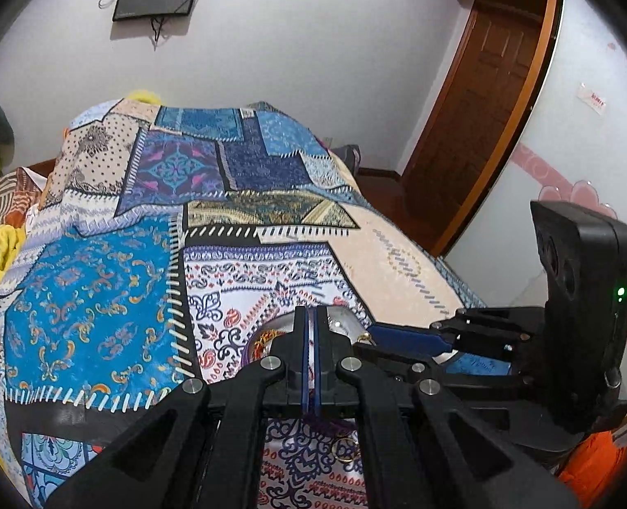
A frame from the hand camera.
**I want to know how far point column 448, row 93 is from point column 273, row 72. Use cm. Leave out the unit.**
136.9

**I want to know how far point column 299, row 239 is from point column 333, row 353. Use cm. Leave out the unit.**
21.5

**I want to know how far point column 392, row 72 is from point column 353, row 402. Use cm. Leave out the unit.**
193.4

**How far is point column 333, row 353 from me, looking through this camera in cm? Leave out the unit.**
8.8

**Please tell me the depth of point column 448, row 93 as seen from the camera. Use cm. Leave out the unit.**
148.0

